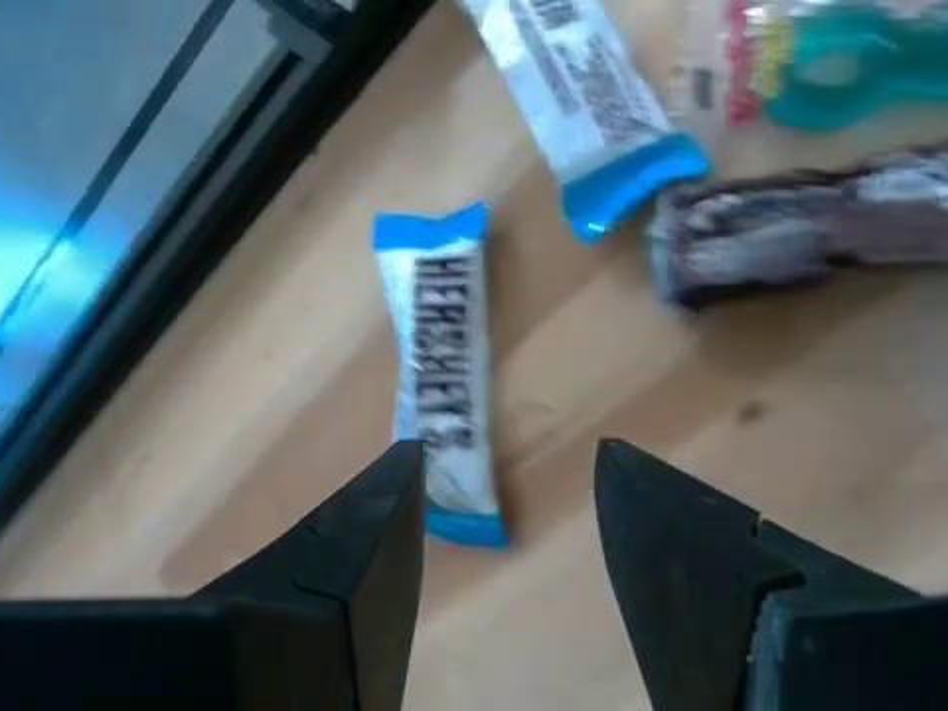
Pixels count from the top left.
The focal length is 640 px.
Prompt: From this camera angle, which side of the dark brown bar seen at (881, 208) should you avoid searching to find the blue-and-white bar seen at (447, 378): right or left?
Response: right

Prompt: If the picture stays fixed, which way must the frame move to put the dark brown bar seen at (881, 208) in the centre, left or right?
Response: right

